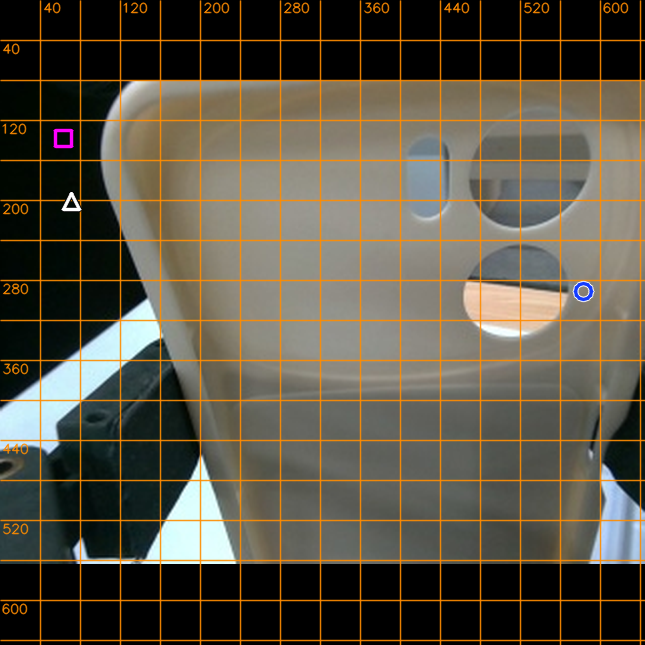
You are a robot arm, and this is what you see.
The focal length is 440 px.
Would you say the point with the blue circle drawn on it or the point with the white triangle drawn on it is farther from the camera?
point with the white triangle drawn on it
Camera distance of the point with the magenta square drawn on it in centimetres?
125.5
